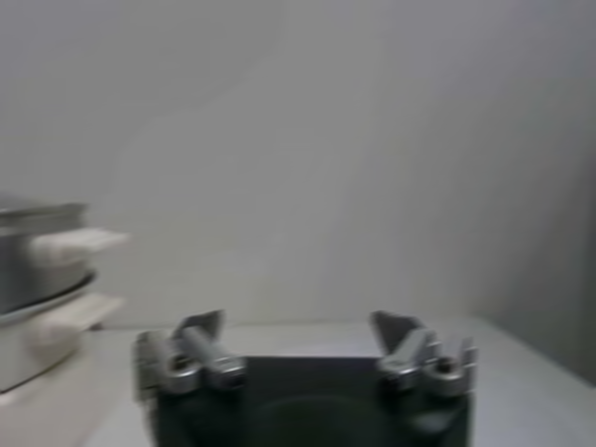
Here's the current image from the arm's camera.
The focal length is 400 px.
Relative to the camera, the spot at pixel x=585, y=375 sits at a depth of 28.5 inches.
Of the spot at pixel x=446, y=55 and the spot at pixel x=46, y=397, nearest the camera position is the spot at pixel x=46, y=397.
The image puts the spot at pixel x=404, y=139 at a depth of 25.6 inches.
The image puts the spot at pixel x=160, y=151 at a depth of 25.2 inches.
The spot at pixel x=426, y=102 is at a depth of 25.4 inches.
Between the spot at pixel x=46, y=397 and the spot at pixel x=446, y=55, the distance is 26.9 inches.
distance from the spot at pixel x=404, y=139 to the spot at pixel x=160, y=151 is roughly 15.6 inches
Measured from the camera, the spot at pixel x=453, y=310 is 27.3 inches away.
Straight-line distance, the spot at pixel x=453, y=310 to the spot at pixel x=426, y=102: 13.8 inches.
